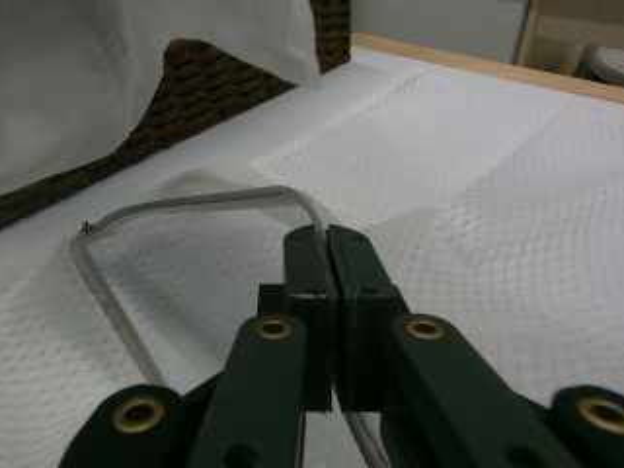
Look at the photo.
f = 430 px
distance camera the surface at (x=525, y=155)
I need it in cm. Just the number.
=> 27.4
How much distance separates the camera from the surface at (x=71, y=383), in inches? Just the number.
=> 6.6
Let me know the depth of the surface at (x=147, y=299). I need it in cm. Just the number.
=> 20.1
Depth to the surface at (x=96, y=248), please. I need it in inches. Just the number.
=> 9.1
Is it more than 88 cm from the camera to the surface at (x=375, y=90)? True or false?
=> False.
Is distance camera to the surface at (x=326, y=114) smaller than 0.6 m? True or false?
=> True.
